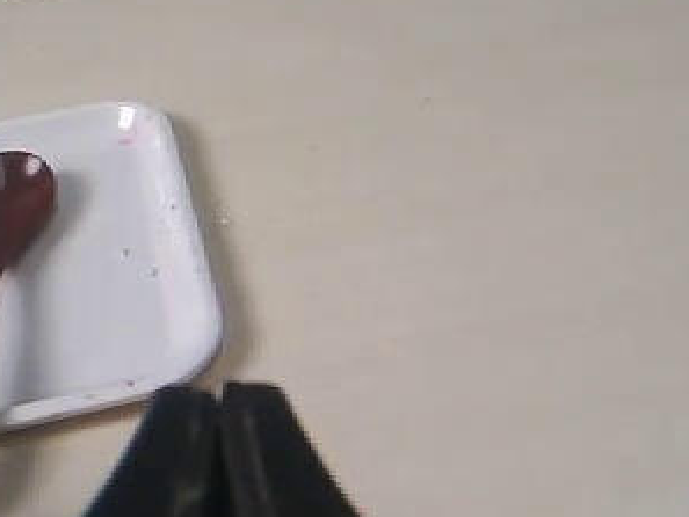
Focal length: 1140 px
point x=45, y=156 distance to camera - 51.3 cm
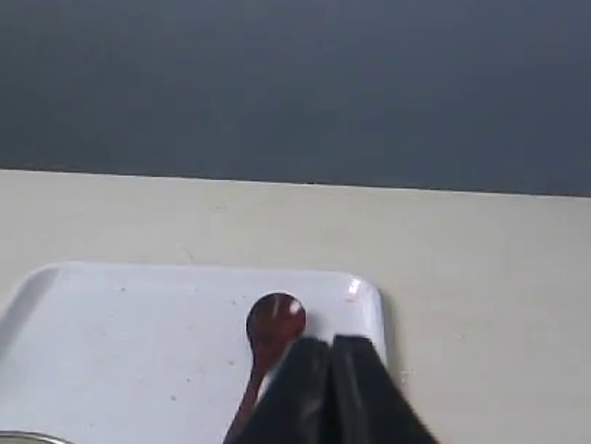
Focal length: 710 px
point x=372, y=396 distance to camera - 9.4 cm
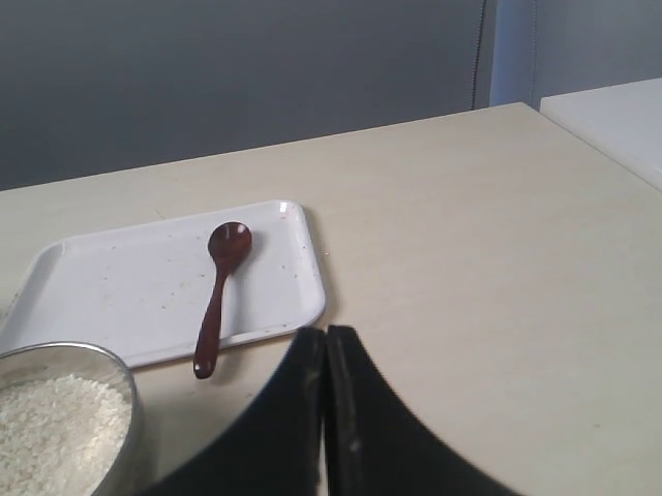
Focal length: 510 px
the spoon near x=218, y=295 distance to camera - 41.0 cm
